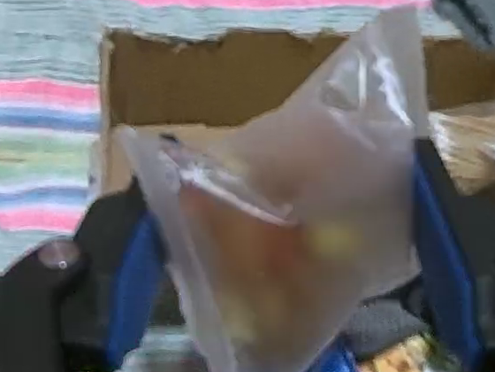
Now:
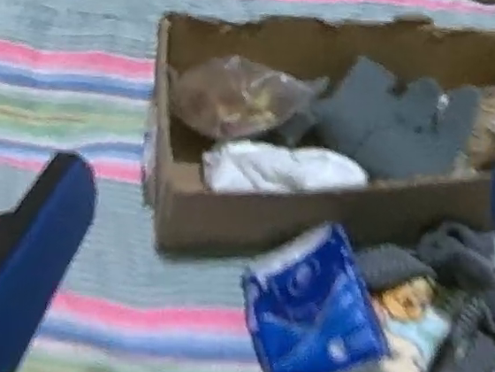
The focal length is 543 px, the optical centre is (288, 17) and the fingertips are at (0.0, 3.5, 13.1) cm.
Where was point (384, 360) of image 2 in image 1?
out of view
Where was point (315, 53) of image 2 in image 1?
[282, 73]
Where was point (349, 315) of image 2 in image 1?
out of view
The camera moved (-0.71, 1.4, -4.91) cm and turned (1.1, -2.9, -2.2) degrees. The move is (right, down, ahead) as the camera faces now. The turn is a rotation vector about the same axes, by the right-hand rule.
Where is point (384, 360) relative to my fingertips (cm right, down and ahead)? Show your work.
Match in image 1: out of view, so can't triangulate
Depth by eye: about 21.6 cm
Right of the camera: about 4.6 cm
Down from the camera: about 16.2 cm
From the fingertips = (right, down, depth) - fingertips = (4.6, 16.2, 21.6) - (0.0, 3.5, 13.1) = (4.6, 12.7, 8.5) cm
Between the fingers? no
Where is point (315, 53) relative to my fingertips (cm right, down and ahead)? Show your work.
Match in image 1: (282, 73)
Lens distortion: small
Corrected for the turn = (282, 73) rotated by (-1.1, 2.9, 2.2) degrees = (307, 84)
Parallax in y = 84 - 53 = 31 px
Pixels from centre = 84 - 17 = 67 px
Depth = (focal length * move down - pixels from centre * move ahead) / parallax = (543 * 1.4 - 67 * (-4.91)) / 31 = (760.2 - (-328.97)) / 31 = 1089.17 / 31 = 35.1 cm
Right of the camera = (x - centre x) * depth / focal length = (315 - 288) * 35.1 / 543 = 1.7 cm
Down from the camera = (y - centre y) * depth / focal length = (53 - 17) * 35.1 / 543 = 2.3 cm
From the fingertips = (right, down, depth) - fingertips = (1.7, 2.3, 35.1) - (0.0, 3.5, 13.1) = (1.7, -1.2, 22.0) cm
Between the fingers? no
